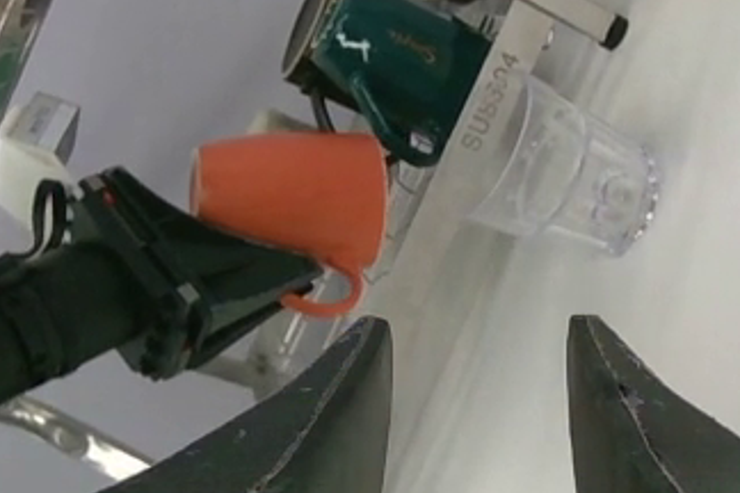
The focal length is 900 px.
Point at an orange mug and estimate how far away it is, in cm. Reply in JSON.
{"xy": [304, 192], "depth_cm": 50.1}
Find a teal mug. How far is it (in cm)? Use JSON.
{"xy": [387, 49], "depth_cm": 57.1}
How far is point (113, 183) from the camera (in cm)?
45.0
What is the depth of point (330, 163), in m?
0.513
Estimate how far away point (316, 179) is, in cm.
50.6
